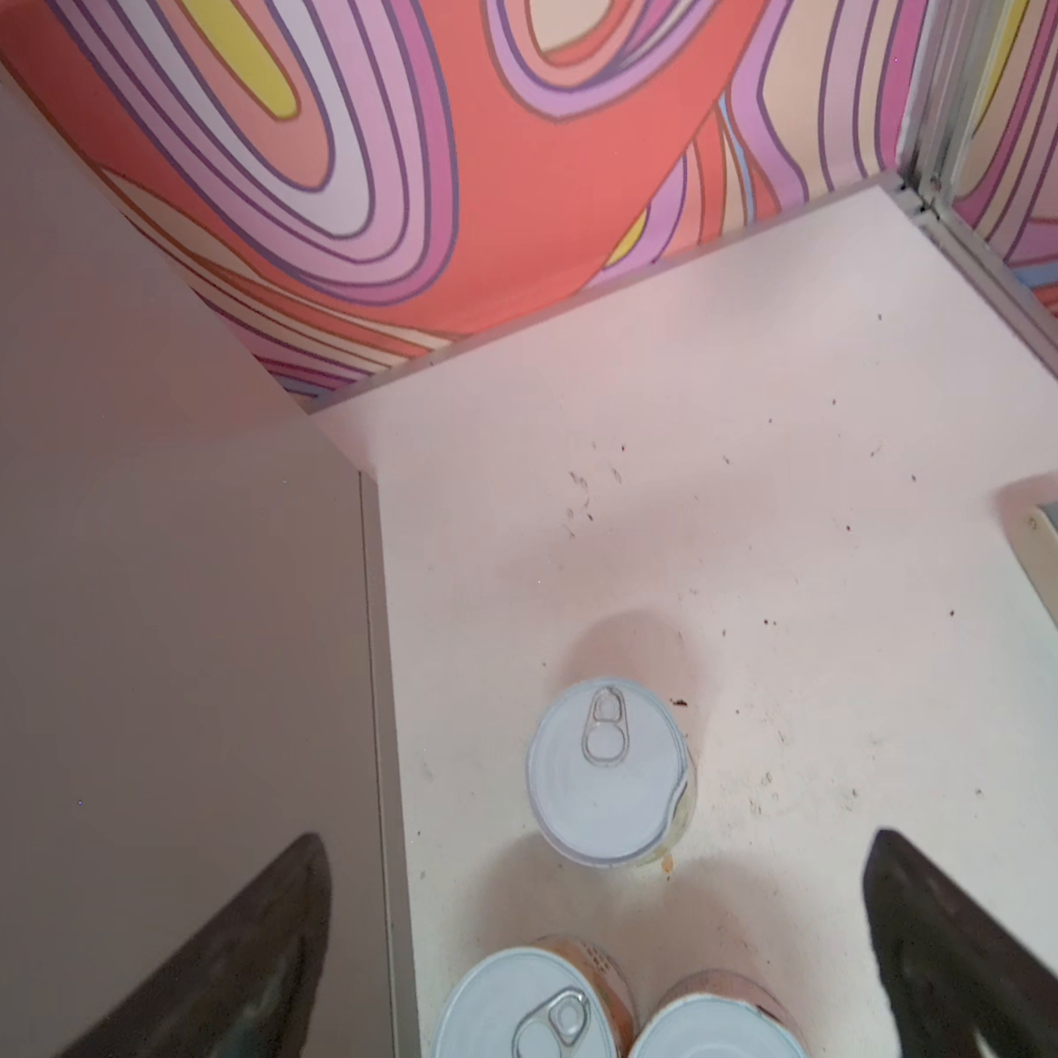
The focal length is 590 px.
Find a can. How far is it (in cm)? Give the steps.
Location: (613, 780)
Edge pixels: (526, 772), (695, 772)
Span in pixels = 695 - 526 = 169 px
Real span ~ 7.6 cm
Depth = focal length * real span / span in pixels = 590 * 7.6 / 169 = 26.5 cm
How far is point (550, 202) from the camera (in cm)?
46.3
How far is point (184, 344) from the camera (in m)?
0.282
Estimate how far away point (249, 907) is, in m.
0.077
